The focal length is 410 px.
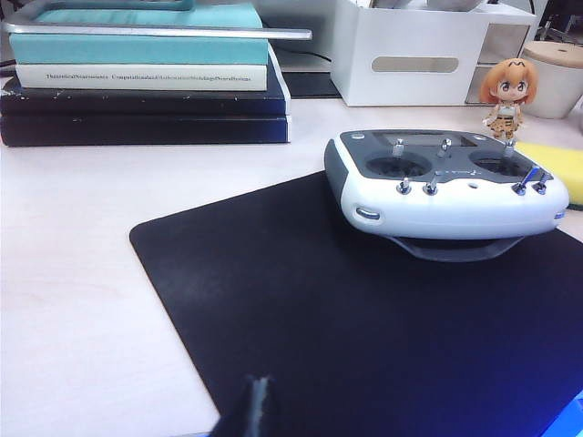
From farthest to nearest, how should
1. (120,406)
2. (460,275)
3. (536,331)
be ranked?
1. (460,275)
2. (536,331)
3. (120,406)

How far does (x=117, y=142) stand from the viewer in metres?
0.439

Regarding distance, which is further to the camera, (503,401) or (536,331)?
(536,331)

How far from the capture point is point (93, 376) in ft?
0.749

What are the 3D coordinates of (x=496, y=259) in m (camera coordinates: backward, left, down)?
(-0.323, -0.153, 0.031)

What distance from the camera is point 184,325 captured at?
0.256 m

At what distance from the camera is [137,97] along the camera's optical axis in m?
0.424

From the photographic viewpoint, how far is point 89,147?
43.2cm

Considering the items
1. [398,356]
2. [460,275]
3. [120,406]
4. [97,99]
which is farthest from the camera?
[97,99]

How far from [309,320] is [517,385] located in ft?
0.411

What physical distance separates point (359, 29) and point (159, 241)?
363 millimetres

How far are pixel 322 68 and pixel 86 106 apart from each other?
39.5 cm

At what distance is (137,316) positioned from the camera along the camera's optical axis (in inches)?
10.33

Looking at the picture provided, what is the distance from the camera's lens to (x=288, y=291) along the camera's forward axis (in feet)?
0.927

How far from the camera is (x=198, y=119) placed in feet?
1.444

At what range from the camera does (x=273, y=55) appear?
0.538 meters

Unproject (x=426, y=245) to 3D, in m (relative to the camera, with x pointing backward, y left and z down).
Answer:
(-0.313, -0.096, 0.019)

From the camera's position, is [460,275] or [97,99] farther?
[97,99]

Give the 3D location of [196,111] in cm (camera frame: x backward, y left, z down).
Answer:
(-44.2, 11.0, -11.5)

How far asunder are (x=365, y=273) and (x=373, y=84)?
0.338 meters

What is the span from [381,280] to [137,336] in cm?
16.5

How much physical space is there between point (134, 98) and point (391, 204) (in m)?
0.293

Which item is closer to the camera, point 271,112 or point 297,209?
point 297,209
